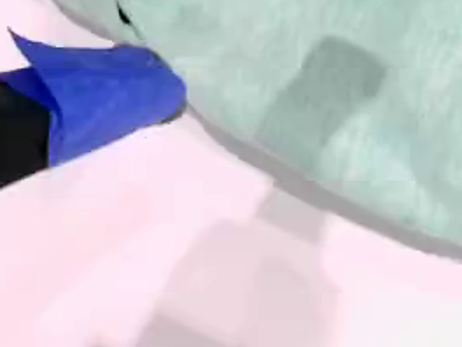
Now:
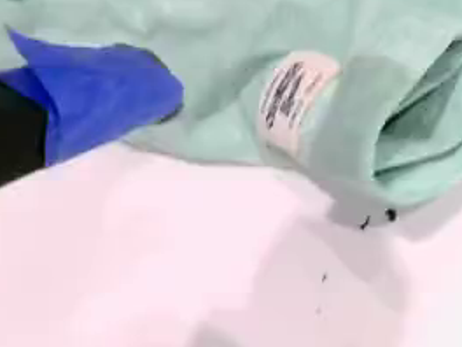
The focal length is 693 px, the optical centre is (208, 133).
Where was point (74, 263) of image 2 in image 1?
[47, 297]
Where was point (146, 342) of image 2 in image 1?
out of view
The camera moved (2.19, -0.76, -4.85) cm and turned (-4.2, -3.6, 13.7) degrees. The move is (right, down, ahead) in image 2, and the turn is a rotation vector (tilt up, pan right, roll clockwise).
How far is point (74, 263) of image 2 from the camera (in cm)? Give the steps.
Same point in image 1: (47, 297)
Lens distortion: small
Corrected for the turn = (47, 297) rotated by (4.2, 3.6, -13.7) degrees = (130, 270)
Disparity in x = 130 - 74 = 56 px
Pixels from centre = 130 - 208 = -78 px
Depth = (focal length · move right - pixels from centre · move ahead) / disparity = (693 · 2.19 - (-78) · (-4.85)) / 56 = (1517.67 - 378.3) / 56 = 1139.37 / 56 = 20.3 cm
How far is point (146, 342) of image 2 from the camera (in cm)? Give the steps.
Same point in image 1: out of view, so can't triangulate
Depth by eye ≈ 18.3 cm
